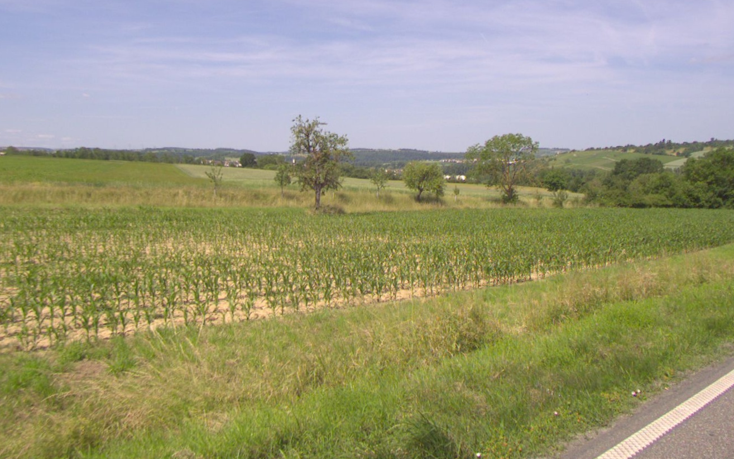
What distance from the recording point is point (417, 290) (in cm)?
1231

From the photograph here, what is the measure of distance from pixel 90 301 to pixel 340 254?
7.44 m

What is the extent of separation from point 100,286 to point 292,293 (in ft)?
11.3

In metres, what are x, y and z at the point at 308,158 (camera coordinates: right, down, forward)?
(-4.04, -4.78, 38.10)

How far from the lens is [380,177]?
66683 mm

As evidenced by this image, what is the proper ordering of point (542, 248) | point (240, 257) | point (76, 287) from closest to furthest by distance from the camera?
point (76, 287) < point (240, 257) < point (542, 248)

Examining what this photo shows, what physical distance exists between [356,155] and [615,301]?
3080 cm

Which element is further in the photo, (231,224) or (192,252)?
(231,224)

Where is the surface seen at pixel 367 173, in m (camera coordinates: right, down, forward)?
(0.00, -6.45, 66.88)

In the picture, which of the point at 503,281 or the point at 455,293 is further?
the point at 503,281

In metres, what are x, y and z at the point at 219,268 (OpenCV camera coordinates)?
(-3.23, 0.81, 12.00)

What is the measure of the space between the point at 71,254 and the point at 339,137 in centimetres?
2726

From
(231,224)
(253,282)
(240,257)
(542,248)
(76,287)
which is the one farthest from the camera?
(231,224)

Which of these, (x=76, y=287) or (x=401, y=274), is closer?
(x=76, y=287)

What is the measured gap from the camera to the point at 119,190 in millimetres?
40505

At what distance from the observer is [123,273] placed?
10627 mm

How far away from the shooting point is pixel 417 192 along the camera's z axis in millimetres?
76925

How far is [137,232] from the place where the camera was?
18.2 metres

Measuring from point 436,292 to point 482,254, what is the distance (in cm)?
429

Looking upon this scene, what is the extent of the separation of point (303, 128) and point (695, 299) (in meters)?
31.1

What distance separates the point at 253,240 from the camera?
18.0m

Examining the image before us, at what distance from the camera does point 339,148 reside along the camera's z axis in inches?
1510

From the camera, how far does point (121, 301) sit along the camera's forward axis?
31.4 ft
